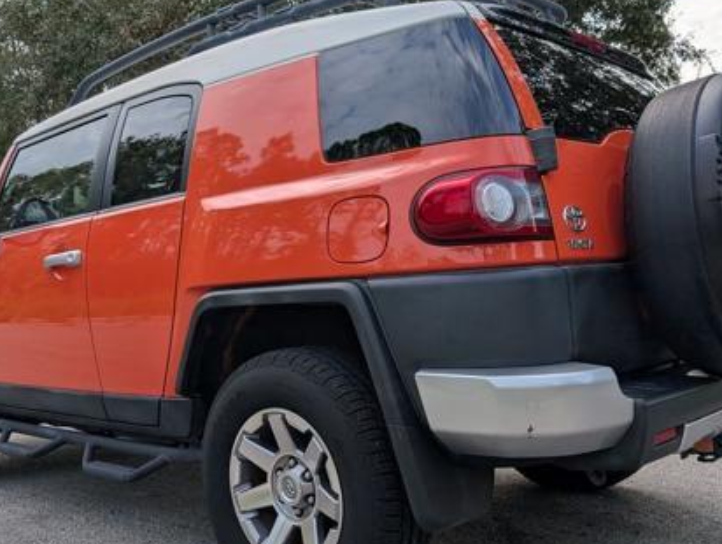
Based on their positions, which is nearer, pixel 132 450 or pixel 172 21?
pixel 132 450

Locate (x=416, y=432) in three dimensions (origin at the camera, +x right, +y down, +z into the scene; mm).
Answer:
(166, 483, 2434)

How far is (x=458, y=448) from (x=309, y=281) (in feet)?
2.39

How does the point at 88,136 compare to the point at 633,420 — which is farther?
the point at 88,136

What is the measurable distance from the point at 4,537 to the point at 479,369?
8.75 ft

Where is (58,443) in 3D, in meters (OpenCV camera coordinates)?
(-1.47, 0.83, 3.93)

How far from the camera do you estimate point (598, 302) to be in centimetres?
240

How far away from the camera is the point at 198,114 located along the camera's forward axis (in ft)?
10.7

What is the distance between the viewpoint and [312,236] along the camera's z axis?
2.66m

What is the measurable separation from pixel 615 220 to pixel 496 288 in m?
0.54

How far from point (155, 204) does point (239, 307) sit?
0.68 m

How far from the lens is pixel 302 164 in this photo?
2811 mm

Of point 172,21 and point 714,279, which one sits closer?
point 714,279

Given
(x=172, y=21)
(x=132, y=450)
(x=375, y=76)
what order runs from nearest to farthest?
1. (x=375, y=76)
2. (x=132, y=450)
3. (x=172, y=21)

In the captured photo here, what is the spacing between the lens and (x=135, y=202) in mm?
3441

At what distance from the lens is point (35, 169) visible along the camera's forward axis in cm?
430

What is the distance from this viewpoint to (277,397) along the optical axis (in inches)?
107

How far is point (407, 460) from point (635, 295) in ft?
2.86

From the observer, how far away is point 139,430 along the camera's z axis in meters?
3.43

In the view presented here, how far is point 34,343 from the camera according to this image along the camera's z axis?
3.96m

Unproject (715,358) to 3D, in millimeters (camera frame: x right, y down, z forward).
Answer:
(1099, 270, 2525)

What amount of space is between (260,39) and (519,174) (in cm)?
131

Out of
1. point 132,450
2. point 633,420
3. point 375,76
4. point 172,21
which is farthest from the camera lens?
point 172,21
